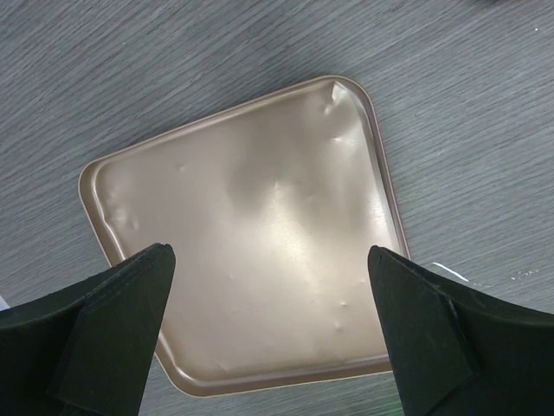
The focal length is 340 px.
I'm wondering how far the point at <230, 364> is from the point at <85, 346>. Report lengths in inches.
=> The straight-line distance between the point at <85, 346> and the point at <230, 364> is 7.5 in.
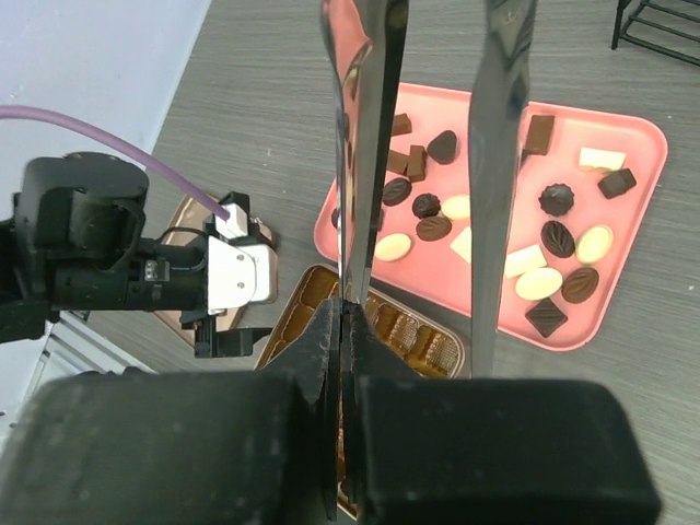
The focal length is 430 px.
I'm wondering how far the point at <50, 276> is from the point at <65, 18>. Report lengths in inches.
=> The straight-line distance between the point at <65, 18> and the point at <50, 276> is 20.1 in.
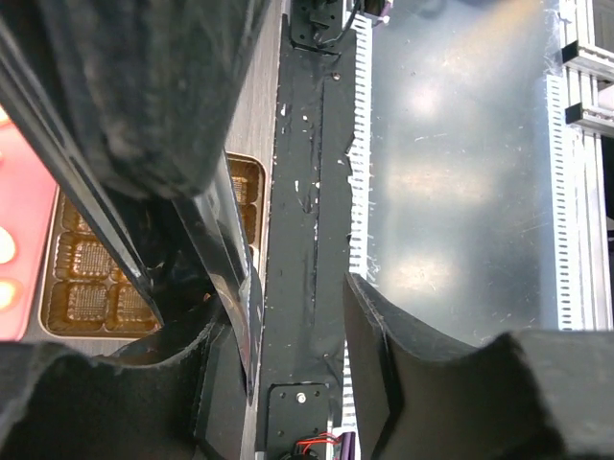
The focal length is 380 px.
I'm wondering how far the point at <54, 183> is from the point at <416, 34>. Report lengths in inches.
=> The straight-line distance between the point at <416, 34> and the point at <54, 183> is 20.0 in.
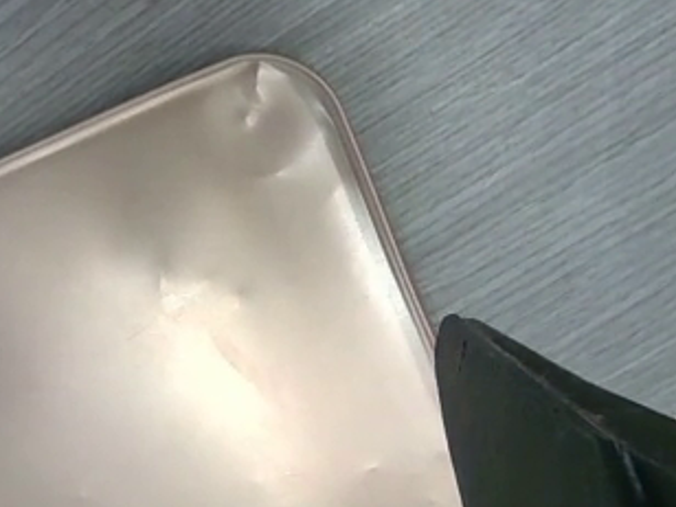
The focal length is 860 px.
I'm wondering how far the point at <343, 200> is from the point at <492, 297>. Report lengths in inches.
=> The straight-line distance between the point at <492, 297> and the point at <343, 200> is 1.9 in.
